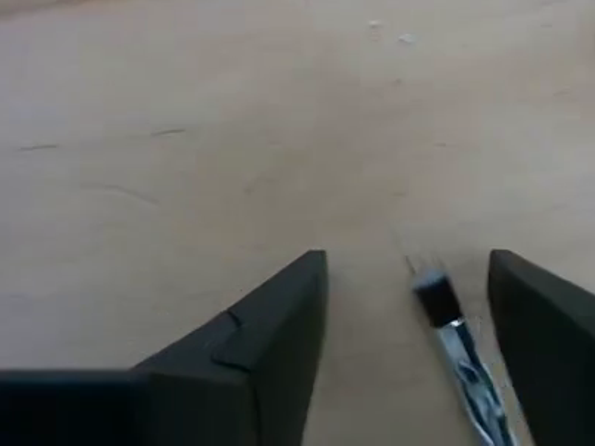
1. how much do we shift the wrist sideways to center the fingers on the brush near 455,343
Answer in cm.
right 1.0
2. For alignment with the brush near 455,343, how much vertical motion in the tool frame does the gripper need in cm?
down 1.7
